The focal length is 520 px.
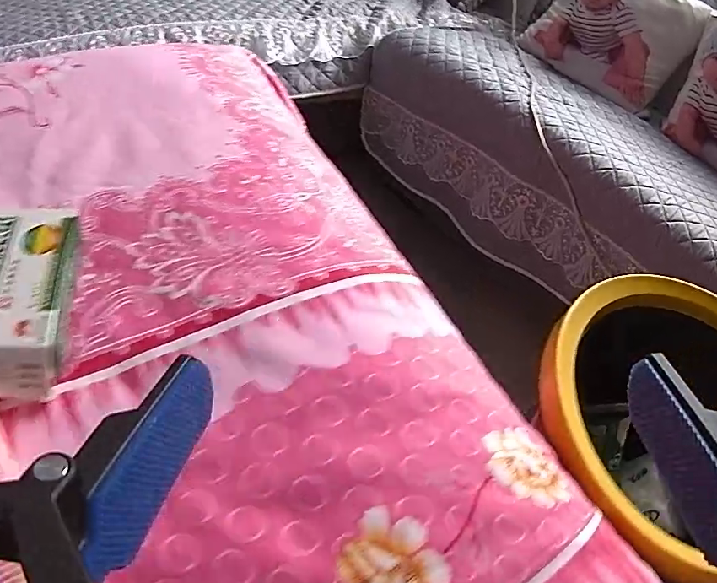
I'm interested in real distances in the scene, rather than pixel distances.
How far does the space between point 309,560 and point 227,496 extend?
0.138 ft

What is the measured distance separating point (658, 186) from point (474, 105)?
0.378 m

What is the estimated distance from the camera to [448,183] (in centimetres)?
102.5

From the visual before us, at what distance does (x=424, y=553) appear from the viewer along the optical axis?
0.190m

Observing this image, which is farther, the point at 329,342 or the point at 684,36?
the point at 684,36

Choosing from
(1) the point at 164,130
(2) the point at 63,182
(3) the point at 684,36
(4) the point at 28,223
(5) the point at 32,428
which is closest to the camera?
(5) the point at 32,428

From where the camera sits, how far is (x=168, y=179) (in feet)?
1.075

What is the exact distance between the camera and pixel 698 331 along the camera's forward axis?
39.7cm

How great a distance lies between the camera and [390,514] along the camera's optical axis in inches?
7.92

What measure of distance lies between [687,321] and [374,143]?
2.951 feet

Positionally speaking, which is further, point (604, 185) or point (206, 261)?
point (604, 185)

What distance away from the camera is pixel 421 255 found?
117.8 cm

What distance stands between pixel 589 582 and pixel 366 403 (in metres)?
0.133

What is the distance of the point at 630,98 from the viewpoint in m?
1.021

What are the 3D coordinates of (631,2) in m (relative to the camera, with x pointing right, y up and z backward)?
(0.659, 0.691, -0.991)

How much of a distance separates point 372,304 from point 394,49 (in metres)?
0.933

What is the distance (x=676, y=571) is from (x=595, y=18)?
1233 millimetres

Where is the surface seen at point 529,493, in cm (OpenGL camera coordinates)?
(7.6, -9.6, -22.0)

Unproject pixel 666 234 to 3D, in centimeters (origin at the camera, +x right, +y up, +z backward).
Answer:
(47.0, 7.6, -69.2)

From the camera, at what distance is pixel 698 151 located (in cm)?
92.8

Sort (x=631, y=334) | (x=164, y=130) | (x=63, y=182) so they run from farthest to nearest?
(x=631, y=334) > (x=164, y=130) > (x=63, y=182)

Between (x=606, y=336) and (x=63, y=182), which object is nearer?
(x=63, y=182)

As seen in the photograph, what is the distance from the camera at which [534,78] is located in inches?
39.76
